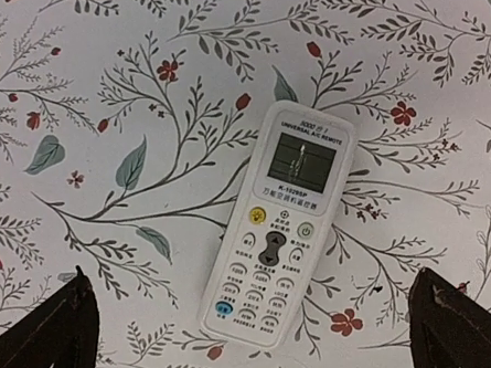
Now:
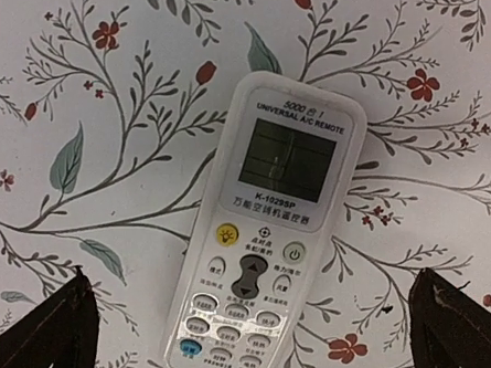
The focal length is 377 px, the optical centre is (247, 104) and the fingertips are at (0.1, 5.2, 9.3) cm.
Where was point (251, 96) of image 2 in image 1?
[277, 117]
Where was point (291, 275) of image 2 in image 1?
[303, 248]
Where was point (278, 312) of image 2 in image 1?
[293, 278]
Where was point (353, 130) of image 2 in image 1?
[348, 142]
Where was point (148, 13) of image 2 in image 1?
[200, 56]
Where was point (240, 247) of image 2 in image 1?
[266, 225]
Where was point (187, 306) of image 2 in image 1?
[224, 273]
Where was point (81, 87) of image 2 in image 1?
[146, 109]
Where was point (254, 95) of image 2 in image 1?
[279, 116]
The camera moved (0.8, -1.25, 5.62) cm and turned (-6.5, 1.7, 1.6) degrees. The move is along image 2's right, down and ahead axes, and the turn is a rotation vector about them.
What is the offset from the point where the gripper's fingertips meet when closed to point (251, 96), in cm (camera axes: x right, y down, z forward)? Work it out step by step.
In image 1: (277, 117)
Lens distortion: small
Corrected for the turn = (277, 117) rotated by (6.5, -1.7, -1.6) degrees = (266, 73)
Shift in y = 73 - 96 = -23 px
Pixels from centre = 73 - 104 = -31 px
Depth = (focal length · move down - pixels from centre · move ahead) / shift = (377 · (-1.25) - (-31) · 5.62) / (-23) = (-471.25 - (-174.22)) / (-23) = -297.03 / (-23) = 12.9 cm
Right of the camera = (x - centre x) · depth / focal length = (251 - 247) · 12.9 / 377 = 0.1 cm
Down from the camera = (y - centre y) · depth / focal length = (96 - 104) · 12.9 / 377 = -0.3 cm
From the fingertips = (right, down, depth) - fingertips = (0.1, -0.3, 12.9) - (0.1, 5.2, 9.3) = (0.0, -5.5, 3.6) cm
Between the fingers? no
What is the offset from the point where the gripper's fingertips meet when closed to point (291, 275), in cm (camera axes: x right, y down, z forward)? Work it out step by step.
In image 1: (303, 248)
Lens distortion: noticeable, but triangulation still works here
Corrected for the turn = (303, 248) rotated by (6.5, -1.7, -1.6) degrees = (293, 199)
Shift in y = 199 - 275 = -76 px
Pixels from centre = 199 - 104 = 95 px
Depth = (focal length · move down - pixels from centre · move ahead) / shift = (377 · (-1.25) - 95 · 5.62) / (-76) = (-471.25 - 533.9) / (-76) = -1005.15 / (-76) = 13.2 cm
Right of the camera ≈ 1.7 cm
Down from the camera ≈ 6.5 cm
From the fingertips = (right, down, depth) - fingertips = (1.7, 6.5, 13.2) - (0.1, 5.2, 9.3) = (1.6, 1.3, 3.9) cm
Between the fingers? no
